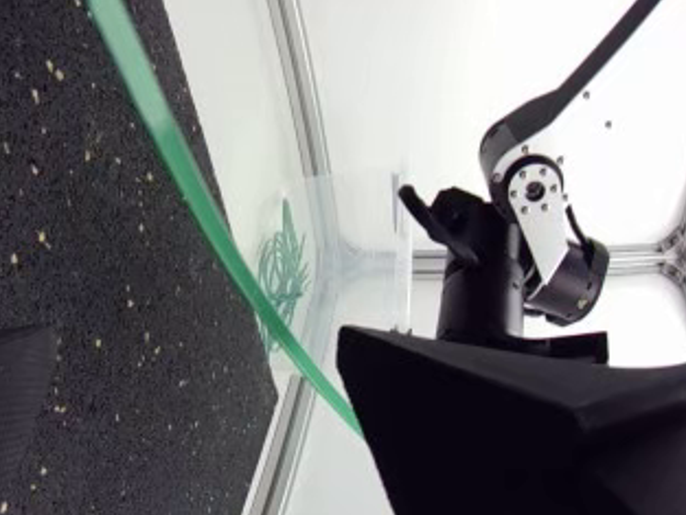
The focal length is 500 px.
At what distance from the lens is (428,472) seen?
0.08 metres

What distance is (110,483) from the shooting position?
265mm

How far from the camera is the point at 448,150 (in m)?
0.81

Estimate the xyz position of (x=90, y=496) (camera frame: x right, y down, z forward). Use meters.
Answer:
(-0.137, 0.147, 0.244)

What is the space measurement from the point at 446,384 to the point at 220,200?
385mm

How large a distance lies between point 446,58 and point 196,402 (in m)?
0.59

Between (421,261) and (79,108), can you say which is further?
(421,261)

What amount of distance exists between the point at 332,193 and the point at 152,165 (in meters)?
0.38

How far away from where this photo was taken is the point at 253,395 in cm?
53.4

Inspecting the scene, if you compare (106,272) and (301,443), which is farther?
(301,443)

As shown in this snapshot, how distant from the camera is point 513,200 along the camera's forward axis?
29.7 centimetres

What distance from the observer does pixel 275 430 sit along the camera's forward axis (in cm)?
68.8

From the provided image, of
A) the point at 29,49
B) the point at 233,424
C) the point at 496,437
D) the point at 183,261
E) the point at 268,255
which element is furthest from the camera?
the point at 268,255

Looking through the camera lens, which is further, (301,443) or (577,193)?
(577,193)

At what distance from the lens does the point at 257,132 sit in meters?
0.58

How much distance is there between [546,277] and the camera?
315 millimetres

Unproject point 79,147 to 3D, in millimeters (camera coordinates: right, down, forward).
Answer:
(-138, -58, 233)

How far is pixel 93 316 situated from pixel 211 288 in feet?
0.54

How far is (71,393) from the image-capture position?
23.0 cm

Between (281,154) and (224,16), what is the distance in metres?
0.25

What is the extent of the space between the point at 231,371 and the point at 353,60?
1.637ft

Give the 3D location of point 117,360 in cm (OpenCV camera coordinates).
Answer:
(-13.2, 6.5, 27.4)

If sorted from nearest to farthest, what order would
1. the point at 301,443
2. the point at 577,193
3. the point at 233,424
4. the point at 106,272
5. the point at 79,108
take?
the point at 79,108, the point at 106,272, the point at 233,424, the point at 301,443, the point at 577,193
